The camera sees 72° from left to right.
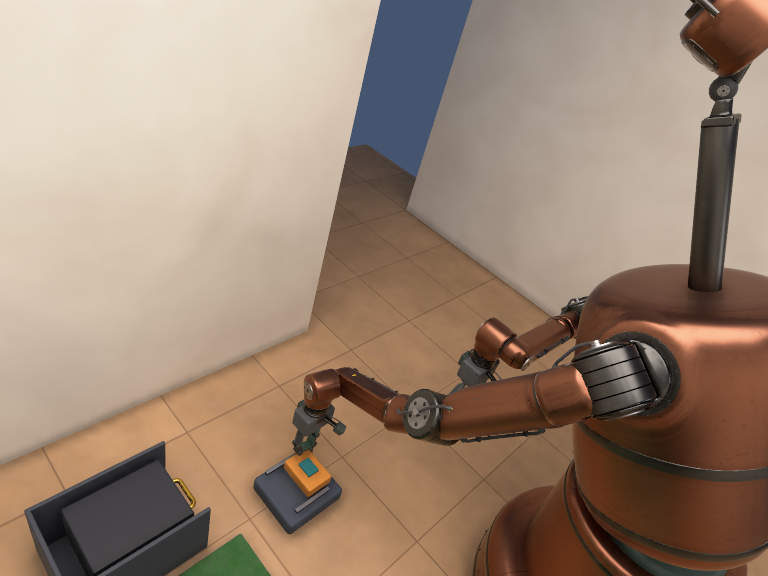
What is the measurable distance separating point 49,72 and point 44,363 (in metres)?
0.68

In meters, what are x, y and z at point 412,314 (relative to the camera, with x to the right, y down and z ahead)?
(0.118, 0.110, 2.195)

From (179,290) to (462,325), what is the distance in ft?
3.95

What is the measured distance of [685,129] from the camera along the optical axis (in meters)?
1.84

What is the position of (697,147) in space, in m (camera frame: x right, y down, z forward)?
(1.083, -0.486, 1.832)

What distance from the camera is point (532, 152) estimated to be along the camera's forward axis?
7.430ft

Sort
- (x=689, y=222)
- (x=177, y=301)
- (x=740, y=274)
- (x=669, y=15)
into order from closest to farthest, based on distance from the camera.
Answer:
(x=740, y=274) → (x=177, y=301) → (x=669, y=15) → (x=689, y=222)

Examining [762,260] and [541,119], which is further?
[541,119]

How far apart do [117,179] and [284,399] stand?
34.29 inches

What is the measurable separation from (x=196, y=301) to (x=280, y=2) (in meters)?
0.79

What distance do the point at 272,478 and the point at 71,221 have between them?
0.81 m

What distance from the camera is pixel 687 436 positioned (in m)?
0.83

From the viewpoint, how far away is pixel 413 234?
8.841 ft

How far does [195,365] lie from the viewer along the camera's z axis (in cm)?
163.0

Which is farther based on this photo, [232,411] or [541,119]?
[541,119]

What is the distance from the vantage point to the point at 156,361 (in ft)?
4.91

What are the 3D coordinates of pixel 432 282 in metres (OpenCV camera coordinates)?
(0.220, -0.025, 2.408)

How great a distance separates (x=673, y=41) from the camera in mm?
1790

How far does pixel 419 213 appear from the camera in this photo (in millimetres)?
2817

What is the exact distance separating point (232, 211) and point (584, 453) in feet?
3.25

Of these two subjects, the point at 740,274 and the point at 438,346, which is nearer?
the point at 740,274

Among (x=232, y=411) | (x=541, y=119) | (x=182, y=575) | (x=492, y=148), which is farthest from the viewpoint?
(x=492, y=148)

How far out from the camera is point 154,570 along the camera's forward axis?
1175 mm
